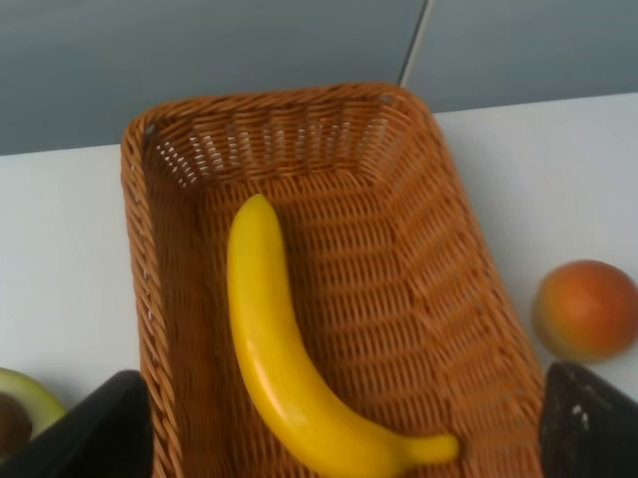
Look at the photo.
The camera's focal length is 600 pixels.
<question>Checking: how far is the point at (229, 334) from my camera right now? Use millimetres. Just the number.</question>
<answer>359</answer>
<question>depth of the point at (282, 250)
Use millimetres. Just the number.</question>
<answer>356</answer>
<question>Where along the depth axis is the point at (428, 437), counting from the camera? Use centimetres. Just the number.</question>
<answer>34.3</answer>
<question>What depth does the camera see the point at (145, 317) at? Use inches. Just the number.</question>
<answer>12.0</answer>
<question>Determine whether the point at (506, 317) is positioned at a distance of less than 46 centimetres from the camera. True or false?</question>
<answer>true</answer>
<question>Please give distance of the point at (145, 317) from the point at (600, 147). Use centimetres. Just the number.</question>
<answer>38.6</answer>
